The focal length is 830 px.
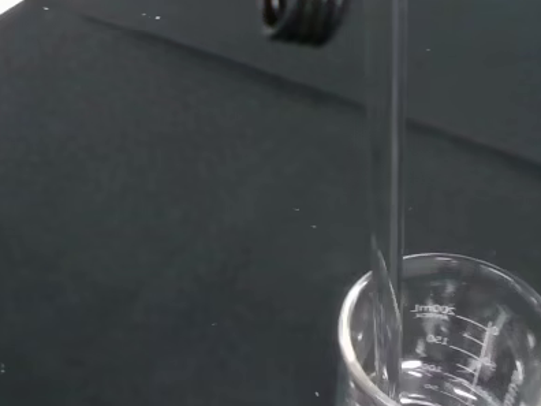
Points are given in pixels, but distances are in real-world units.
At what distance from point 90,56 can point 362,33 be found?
182 mm

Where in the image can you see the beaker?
(454, 402)

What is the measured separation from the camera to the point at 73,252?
41.4cm

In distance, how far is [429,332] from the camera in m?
0.307

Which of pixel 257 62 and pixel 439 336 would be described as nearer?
pixel 439 336

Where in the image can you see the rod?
(388, 170)

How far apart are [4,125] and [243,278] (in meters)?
0.185

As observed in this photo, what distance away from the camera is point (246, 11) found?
1.910 ft

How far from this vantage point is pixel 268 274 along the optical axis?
405mm

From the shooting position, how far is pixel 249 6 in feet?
1.925

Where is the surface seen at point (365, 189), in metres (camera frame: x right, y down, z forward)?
(0.051, -0.007, 0.450)

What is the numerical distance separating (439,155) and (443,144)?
1.0cm

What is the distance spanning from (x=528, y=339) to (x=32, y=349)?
8.44 inches

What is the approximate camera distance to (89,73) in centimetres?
52.6

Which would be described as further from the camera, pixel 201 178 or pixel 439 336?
pixel 201 178

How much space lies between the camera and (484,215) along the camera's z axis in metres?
0.437

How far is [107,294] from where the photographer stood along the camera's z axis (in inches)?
15.55

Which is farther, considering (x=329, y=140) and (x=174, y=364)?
(x=329, y=140)

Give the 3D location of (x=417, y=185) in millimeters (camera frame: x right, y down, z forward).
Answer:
(80, -10, 453)
